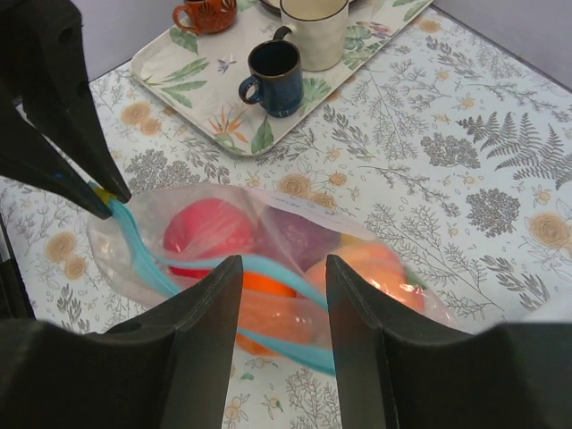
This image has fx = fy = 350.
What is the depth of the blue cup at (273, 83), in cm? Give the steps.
Actual span ≈ 8.7 cm
Edges: (265, 110), (286, 41)
Span in pixels = √((286 - 265)² + (110 - 41)²) = 72 px
Depth = focal length × actual span / span in pixels = 350 × 8.7 / 72 = 42.3 cm
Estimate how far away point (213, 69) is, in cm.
54.1
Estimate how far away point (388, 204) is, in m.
0.413
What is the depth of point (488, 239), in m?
0.381
